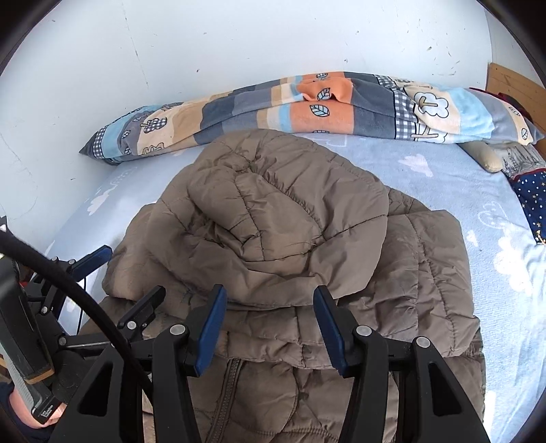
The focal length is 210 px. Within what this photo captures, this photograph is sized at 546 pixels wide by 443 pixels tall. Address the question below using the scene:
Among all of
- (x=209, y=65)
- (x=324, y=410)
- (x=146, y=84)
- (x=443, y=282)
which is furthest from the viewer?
(x=146, y=84)

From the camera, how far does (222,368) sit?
0.545 ft

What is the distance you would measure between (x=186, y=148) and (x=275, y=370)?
2.296 ft

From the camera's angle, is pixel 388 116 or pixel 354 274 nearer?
pixel 354 274

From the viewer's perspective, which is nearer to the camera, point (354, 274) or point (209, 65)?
point (354, 274)

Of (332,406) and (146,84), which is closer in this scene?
(332,406)

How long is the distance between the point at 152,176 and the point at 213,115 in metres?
0.266

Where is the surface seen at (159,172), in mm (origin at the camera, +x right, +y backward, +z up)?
(-339, -564, 192)

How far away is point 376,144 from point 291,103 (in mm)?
256

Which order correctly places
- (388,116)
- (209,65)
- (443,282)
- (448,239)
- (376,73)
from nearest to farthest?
(443,282) < (448,239) < (388,116) < (376,73) < (209,65)

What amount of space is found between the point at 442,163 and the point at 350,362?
55.9cm

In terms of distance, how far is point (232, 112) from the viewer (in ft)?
1.759

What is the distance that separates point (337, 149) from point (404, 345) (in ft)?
1.599

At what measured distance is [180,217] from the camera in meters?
0.237

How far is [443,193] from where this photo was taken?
0.308m

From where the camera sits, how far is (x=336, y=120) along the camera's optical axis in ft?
1.559

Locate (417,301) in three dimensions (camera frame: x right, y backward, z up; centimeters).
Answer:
(13.4, -14.9, -6.1)

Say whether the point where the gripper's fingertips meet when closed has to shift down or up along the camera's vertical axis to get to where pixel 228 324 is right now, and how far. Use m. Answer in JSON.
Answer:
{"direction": "down", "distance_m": 0.041}

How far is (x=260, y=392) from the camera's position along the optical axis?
0.474ft

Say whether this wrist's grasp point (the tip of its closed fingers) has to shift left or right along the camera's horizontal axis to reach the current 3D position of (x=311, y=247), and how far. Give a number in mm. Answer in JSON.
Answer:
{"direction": "right", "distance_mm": 34}

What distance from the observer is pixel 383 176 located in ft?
1.227

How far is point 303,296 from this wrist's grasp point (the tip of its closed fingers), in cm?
3.5

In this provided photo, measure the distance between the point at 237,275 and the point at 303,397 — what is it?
0.399 ft

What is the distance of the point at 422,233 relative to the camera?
0.642ft

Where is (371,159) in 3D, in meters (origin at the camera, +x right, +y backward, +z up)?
(0.236, -0.419, 0.172)

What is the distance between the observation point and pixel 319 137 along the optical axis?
51.4 cm

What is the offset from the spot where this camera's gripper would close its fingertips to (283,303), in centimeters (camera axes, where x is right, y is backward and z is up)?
(1.0, -2.4, -1.6)
